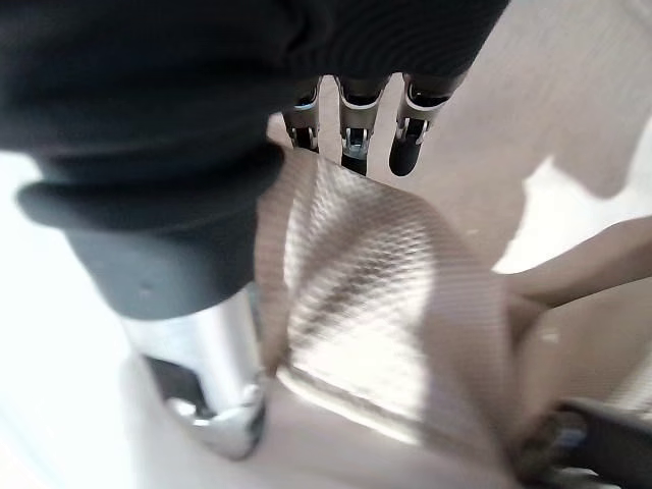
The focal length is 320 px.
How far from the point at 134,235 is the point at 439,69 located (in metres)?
0.07

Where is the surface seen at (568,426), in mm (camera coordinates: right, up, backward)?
(82, -52, -101)

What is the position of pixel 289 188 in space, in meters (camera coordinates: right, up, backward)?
(-0.007, 0.024, -0.107)

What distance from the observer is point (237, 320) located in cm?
7.7

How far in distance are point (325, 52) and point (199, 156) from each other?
0.03m

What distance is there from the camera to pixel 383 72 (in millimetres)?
70

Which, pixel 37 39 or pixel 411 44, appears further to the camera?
pixel 411 44

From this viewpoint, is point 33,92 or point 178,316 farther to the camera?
point 178,316

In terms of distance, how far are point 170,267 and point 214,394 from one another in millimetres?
37

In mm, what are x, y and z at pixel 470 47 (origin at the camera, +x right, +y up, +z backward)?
(34, 45, -68)

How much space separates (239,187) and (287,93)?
0.02 meters

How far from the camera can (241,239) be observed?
7.2 centimetres

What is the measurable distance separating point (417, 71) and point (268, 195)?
53 mm

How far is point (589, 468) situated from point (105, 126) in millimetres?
154

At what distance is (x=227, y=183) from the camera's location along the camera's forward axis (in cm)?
6.2

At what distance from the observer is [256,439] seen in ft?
0.32

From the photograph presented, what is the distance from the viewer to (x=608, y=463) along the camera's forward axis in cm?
9.3

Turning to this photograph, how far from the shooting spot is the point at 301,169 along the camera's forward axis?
113 mm

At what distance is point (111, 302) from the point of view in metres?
0.07

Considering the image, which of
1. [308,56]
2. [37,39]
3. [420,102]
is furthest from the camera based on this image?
[420,102]

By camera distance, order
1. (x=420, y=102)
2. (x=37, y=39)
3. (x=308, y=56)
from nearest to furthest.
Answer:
(x=37, y=39) → (x=308, y=56) → (x=420, y=102)

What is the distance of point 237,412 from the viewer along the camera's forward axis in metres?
0.09

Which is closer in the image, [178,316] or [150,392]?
[178,316]
